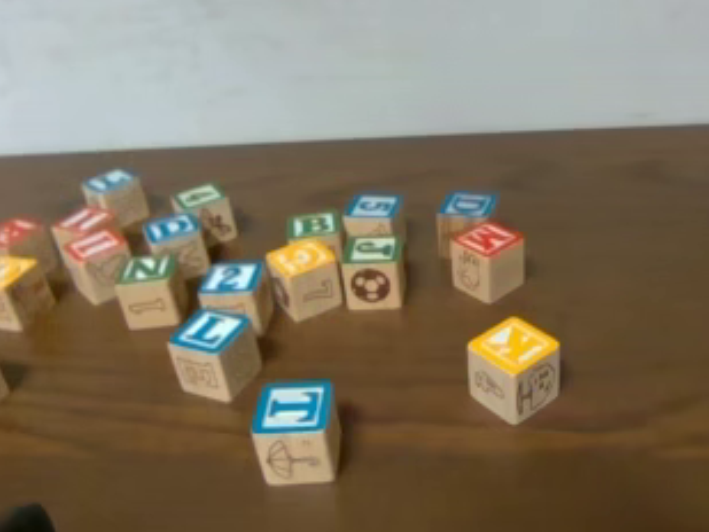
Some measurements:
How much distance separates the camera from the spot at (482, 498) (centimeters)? 29.1 cm.
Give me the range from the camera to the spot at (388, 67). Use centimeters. 59.1 cm.
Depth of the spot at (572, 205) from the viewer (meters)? 0.485 m.
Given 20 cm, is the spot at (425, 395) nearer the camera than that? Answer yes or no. No.
